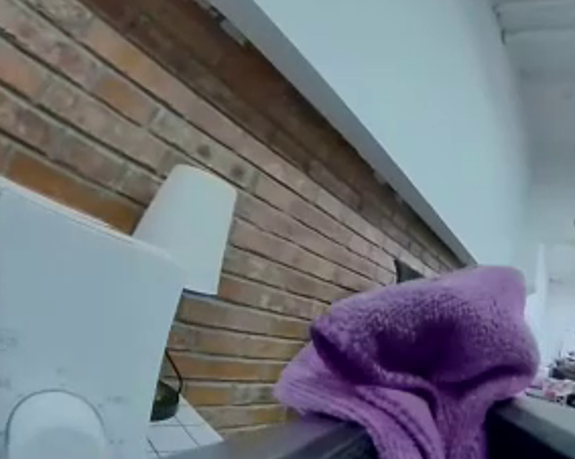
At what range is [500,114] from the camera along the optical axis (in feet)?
4.898

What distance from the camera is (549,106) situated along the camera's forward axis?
1891 mm

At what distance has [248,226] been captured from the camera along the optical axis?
0.736 meters

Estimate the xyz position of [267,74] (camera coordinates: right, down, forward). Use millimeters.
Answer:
(-65, -352, 715)

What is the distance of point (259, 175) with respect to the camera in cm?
74.0

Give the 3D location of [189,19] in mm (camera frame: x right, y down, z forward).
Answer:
(-220, -398, 588)

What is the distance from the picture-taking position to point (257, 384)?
0.764m

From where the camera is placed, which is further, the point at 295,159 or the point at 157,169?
the point at 295,159

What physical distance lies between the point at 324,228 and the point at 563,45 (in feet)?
7.209

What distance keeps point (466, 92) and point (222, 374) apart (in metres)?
1.355

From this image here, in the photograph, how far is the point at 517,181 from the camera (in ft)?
6.407

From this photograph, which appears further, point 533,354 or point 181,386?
point 181,386

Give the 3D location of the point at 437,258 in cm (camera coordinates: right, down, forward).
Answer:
(71.7, 14.4, 137.9)

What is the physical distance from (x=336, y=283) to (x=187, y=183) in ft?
1.852

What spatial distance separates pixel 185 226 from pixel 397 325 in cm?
44.9

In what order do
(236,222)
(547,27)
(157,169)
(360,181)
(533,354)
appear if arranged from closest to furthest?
1. (533,354)
2. (157,169)
3. (236,222)
4. (360,181)
5. (547,27)

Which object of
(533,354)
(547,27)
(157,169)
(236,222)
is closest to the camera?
(533,354)

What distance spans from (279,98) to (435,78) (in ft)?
1.959

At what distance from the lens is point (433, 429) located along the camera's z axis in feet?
0.251

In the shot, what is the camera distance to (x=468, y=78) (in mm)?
1122

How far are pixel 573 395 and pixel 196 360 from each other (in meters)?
1.549

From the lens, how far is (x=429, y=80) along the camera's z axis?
91.8 cm
